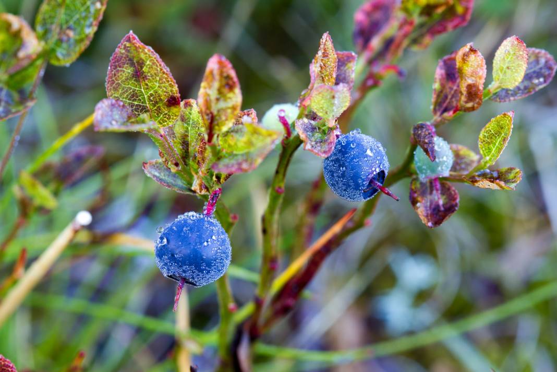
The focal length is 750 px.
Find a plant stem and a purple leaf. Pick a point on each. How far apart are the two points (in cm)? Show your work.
Plant stem: pixel (272, 228), depth ≈ 9.2 cm
Purple leaf: pixel (433, 200), depth ≈ 8.4 cm
Difference across the image ≈ 1.8 cm
Depth difference = 9.2 - 8.4 = 0.8 cm
Straight-line distance = √(difference across the image² + depth difference²) = √(1.8² + 0.8²) = 2.0 cm
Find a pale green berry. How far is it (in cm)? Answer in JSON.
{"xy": [436, 164], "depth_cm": 8.3}
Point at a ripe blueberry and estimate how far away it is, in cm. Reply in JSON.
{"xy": [193, 250], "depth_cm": 7.3}
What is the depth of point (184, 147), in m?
0.08
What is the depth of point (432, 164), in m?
0.08
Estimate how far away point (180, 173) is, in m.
0.08
